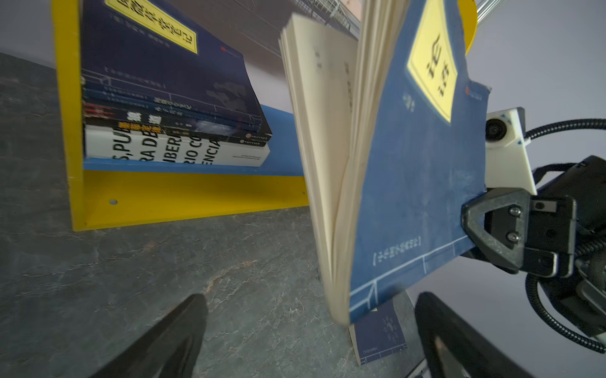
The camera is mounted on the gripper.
Query: Okay, the pages at (314, 131) versus the point at (89, 361): which one's closer to the camera?
Result: The pages at (314, 131)
Query: What distance is there between the pages at (314, 131) and the point at (480, 37)? In cm, please.
Result: Around 90.9 cm
Query: Tell me if the point at (291, 265) is beyond 30 cm from the camera. (yes/no)
Result: Yes
Query: Quick one: depth of the point at (427, 318)? In cm, please.
Result: Around 8.6 cm
Query: what is distance of the point at (480, 37) to the camera
In cm, please.
Result: Around 67.3 cm
Query: Please give distance of the point at (111, 315) from the point at (101, 295). In cm, please.
Result: Around 2.9 cm
Query: Checking: how far is the point at (101, 295) from my camera right now? In cm, please.
Result: Around 28.1 cm
Query: What's the distance to the point at (111, 315) from the camera position? In cm, please.
Result: Around 27.6 cm
